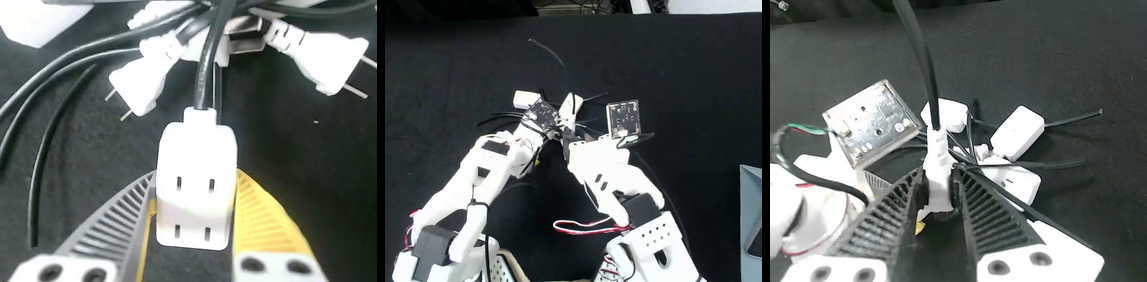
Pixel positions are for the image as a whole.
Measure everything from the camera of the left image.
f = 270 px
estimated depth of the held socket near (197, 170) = 0.10 m
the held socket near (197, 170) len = 0.06 m
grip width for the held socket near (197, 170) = 0.03 m
